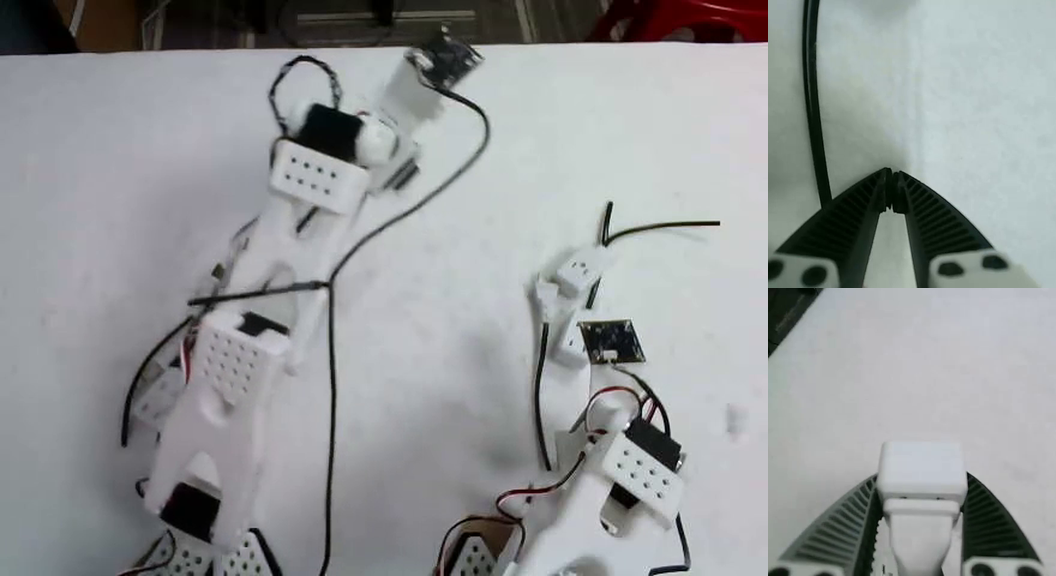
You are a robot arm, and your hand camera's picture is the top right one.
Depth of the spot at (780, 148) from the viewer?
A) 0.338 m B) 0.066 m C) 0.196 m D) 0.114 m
D
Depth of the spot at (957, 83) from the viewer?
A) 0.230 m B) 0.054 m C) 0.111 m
C
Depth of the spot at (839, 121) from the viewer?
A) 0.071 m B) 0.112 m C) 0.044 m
B
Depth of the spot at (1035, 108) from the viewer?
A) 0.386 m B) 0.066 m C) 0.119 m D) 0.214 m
C
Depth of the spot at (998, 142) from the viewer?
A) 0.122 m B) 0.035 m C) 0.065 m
A
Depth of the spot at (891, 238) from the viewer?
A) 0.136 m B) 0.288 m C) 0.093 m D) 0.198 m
A
